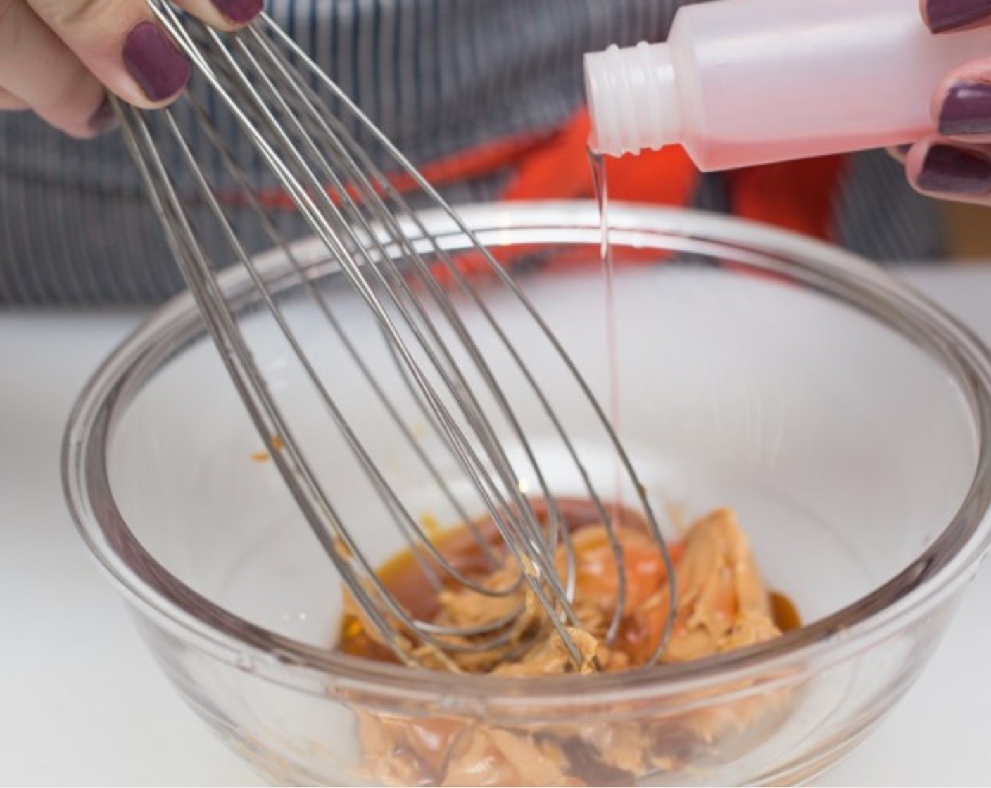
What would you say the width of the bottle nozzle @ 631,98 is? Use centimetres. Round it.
2 cm
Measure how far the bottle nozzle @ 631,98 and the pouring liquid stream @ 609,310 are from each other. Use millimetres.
79 mm
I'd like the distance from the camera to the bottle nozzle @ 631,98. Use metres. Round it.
0.41 m
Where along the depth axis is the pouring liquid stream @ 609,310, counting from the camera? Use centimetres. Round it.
48 cm
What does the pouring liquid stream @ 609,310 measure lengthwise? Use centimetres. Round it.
8 cm
